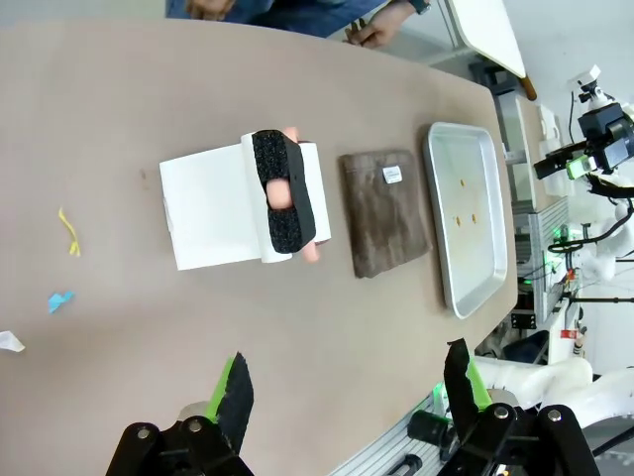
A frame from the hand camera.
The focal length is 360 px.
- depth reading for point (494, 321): 79 cm
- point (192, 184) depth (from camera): 31 cm
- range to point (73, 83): 25 cm
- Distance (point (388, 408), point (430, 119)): 51 cm
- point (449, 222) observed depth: 64 cm
